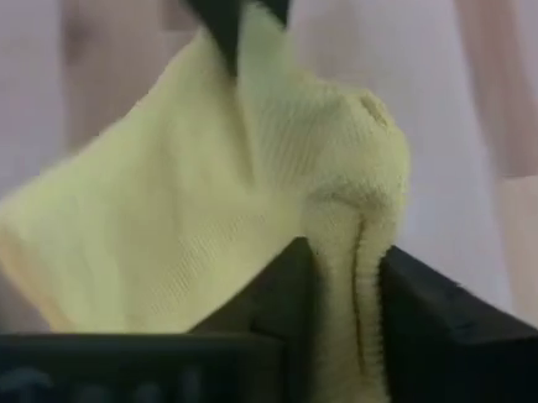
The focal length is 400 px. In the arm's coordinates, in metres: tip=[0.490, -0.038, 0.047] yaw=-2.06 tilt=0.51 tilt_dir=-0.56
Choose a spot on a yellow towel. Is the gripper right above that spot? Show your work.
Yellow towel: at (353, 236)
Going straight down, the gripper lands at: (336, 250)
Gap right in the image: about 0.003 m
Gap up in the image: about 0.004 m
Image right, in the arm's axes = (cos(yaw), sin(yaw)) = (cos(-2.06), sin(-2.06)) = (-0.470, -0.883)
Image up, in the arm's axes = (-sin(yaw), cos(yaw)) = (0.883, -0.470)
Move = gap right * image right + gap up * image up = 0.003 * (-0.470, -0.883) + 0.004 * (0.883, -0.470) = (0.002, -0.005) m
New position = tip + move = (0.490, -0.038) + (0.002, -0.005) = (0.492, -0.043) m
Length of the move = sqrt(0.002^2 + (-0.005)^2) = 0.005 m
Lined up (within 0.02 m)? 0.005 < 0.02, so yes
